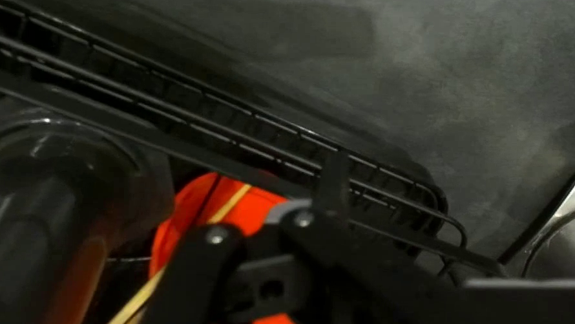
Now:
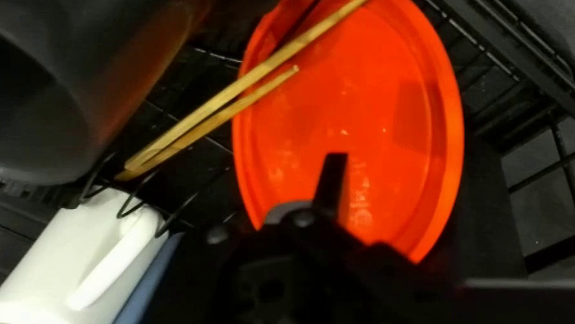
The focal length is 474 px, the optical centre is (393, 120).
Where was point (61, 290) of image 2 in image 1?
out of view
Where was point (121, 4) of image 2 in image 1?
[43, 271]
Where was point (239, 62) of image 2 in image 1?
[148, 259]
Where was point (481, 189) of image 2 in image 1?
hidden
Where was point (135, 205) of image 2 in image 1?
out of view
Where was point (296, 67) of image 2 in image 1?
hidden
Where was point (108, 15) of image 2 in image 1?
[34, 285]
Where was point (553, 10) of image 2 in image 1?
[408, 141]
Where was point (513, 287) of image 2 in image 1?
on the gripper
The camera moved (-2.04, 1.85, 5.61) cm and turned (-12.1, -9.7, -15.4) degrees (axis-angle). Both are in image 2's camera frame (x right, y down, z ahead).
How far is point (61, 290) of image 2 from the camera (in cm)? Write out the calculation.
Same point in image 1: out of view, so can't triangulate
Estimated depth ≈ 29.7 cm
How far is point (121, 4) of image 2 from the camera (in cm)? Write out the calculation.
Same point in image 1: (43, 271)
Lens distortion: small
Corrected for the turn = (43, 271) rotated by (12.1, 9.7, 15.4) degrees = (149, 82)
Shift in y = 82 - 4 = 78 px
Pixels from centre = 82 - 120 = -38 px
Depth = (focal length · move down - pixels from centre · move ahead) / shift = (474 · 1.85 - (-38) · 5.61) / 78 = (876.9 - (-213.18)) / 78 = 1090.08 / 78 = 14.0 cm
